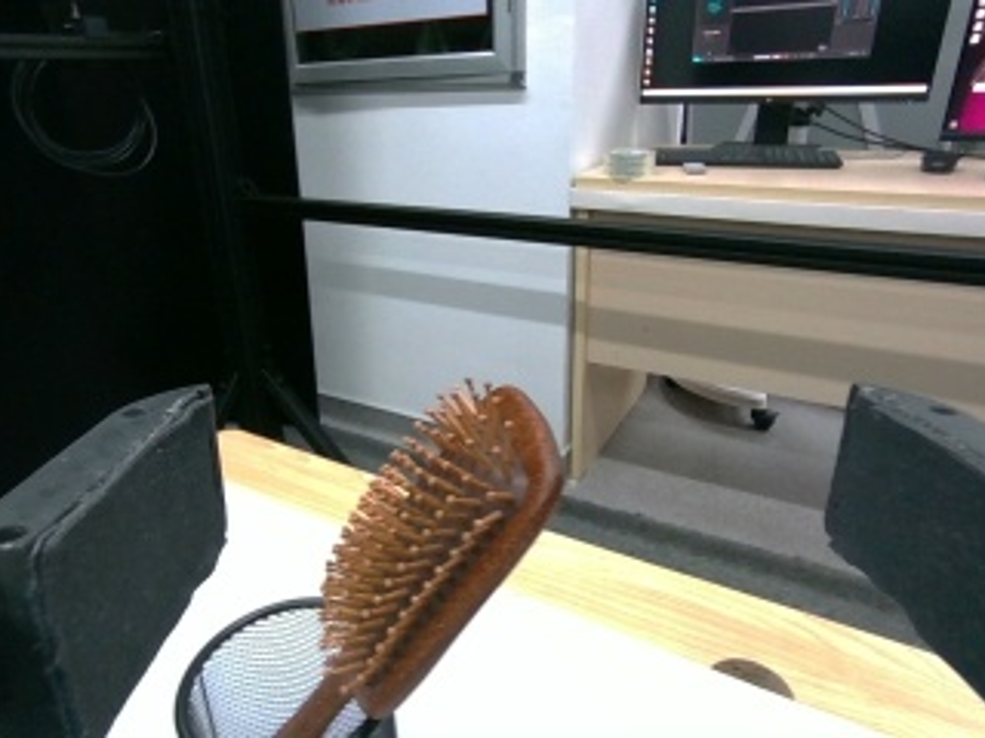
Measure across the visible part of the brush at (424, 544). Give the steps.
Physical size: about 12.1 cm
Edges: (327, 666), (535, 407)
Apparent size = sqrt((535 - 327)^2 + (666 - 407)^2) = 332 px
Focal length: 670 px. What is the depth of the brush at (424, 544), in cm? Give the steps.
Depth = focal length * physical size / apparent size = 670 * 12.1 / 332 = 24.4 cm
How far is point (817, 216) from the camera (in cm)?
112.7
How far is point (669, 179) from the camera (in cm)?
131.2
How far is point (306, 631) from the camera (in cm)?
30.9
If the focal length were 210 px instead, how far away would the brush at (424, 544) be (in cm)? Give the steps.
Depth = focal length * physical size / apparent size = 210 * 12.1 / 332 = 7.7 cm
